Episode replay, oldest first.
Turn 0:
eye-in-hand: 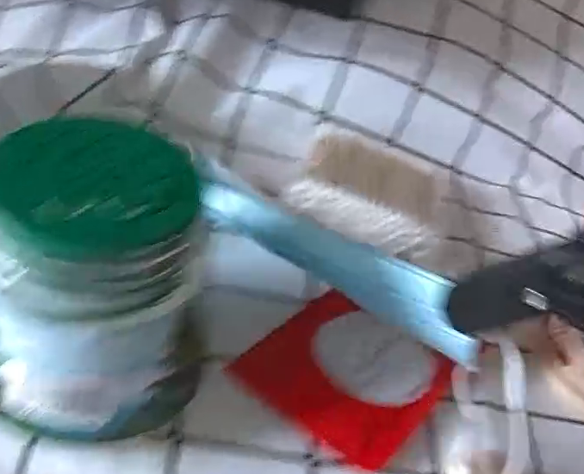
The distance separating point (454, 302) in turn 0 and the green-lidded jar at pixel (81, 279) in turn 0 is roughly 4.6 inches.
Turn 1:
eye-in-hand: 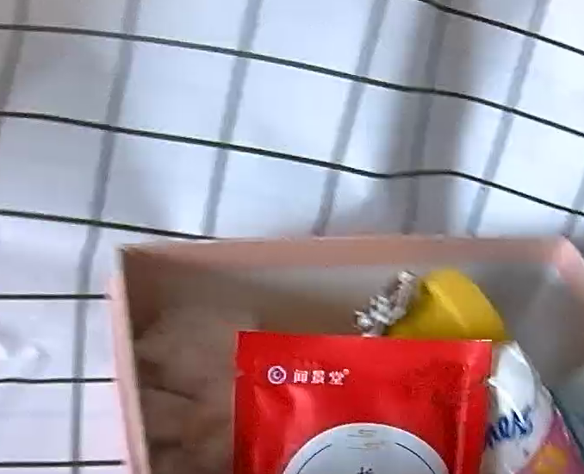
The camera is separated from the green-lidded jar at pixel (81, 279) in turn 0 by 5.6 inches.
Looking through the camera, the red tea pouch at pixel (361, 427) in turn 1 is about 5.3 inches away.
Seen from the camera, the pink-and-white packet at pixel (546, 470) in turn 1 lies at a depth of 5.1 inches.
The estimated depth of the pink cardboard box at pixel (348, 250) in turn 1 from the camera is 9.0 inches.
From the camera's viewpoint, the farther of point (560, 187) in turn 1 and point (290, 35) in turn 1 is point (560, 187) in turn 1.
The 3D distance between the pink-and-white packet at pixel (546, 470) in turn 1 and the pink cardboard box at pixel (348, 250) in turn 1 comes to 4.6 inches.
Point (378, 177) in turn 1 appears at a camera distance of 10.6 inches.
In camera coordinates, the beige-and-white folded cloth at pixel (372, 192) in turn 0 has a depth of 12.4 inches.
